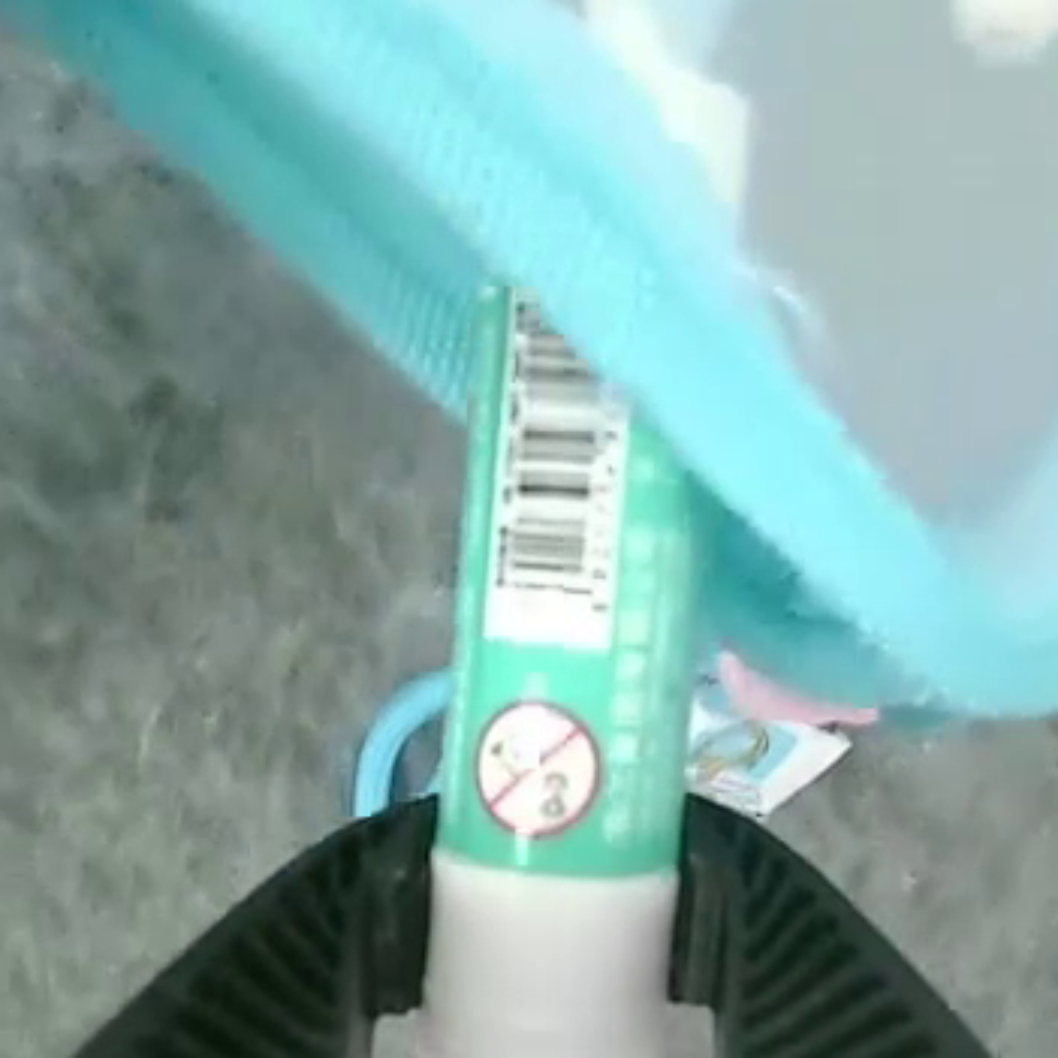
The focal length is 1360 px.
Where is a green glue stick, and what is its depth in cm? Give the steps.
Position in the image: (562, 803)
Opposite edges: (450, 715), (684, 735)
Size in the image = √((684 − 450)² + (735 − 715)²) = 235 px
Real size ≈ 2.1 cm
Distance = focal length × real size ÷ size in the image = 1360 × 2.1 ÷ 235 = 12.2 cm
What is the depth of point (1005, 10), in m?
0.188
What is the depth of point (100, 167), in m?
0.195
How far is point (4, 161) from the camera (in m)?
0.195
